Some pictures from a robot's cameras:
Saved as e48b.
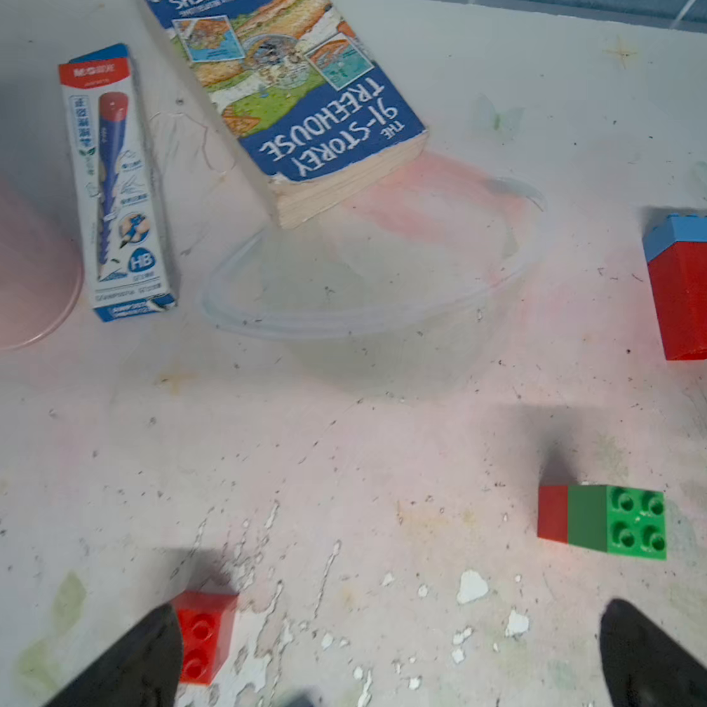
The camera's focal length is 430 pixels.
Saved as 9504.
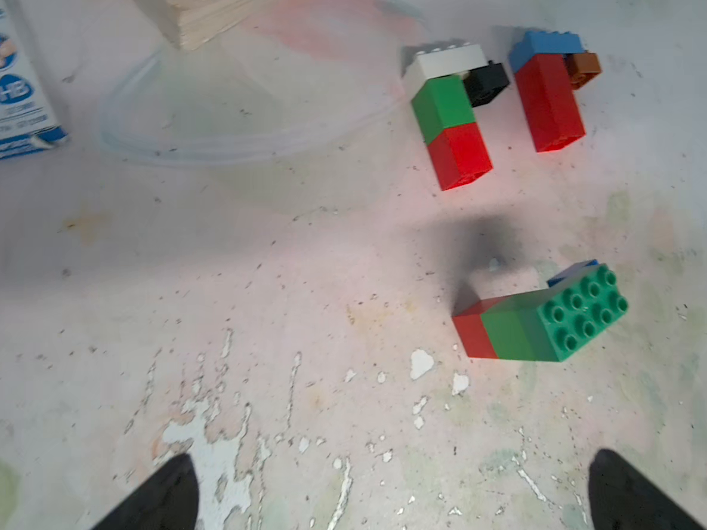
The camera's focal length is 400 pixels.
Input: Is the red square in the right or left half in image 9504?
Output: right
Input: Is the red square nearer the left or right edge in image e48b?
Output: left
